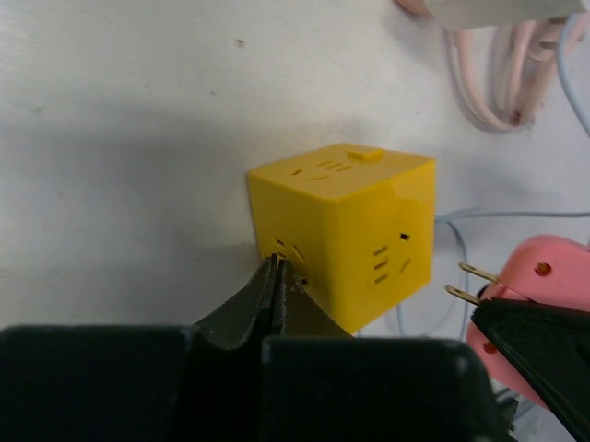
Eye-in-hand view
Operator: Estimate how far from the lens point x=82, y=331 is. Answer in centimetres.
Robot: 3.4cm
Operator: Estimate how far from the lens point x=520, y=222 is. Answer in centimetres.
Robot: 35.8cm
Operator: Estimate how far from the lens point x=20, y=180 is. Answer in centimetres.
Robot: 11.4cm
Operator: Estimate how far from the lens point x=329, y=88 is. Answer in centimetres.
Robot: 17.5cm
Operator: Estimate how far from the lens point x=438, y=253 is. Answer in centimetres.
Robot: 27.9cm
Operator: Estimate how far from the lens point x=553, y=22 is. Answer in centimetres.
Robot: 24.1cm
